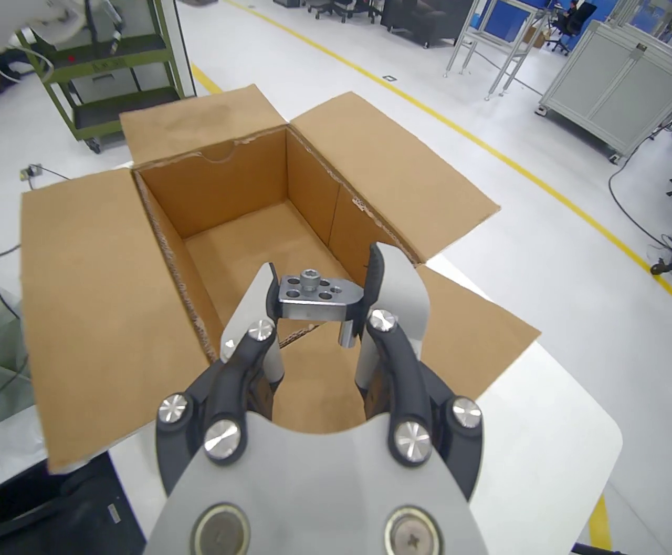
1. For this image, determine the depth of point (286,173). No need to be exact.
46 centimeters
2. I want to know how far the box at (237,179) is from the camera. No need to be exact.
41 centimeters
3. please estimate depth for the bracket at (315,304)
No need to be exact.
11 centimeters
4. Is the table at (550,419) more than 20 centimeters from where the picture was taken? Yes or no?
yes
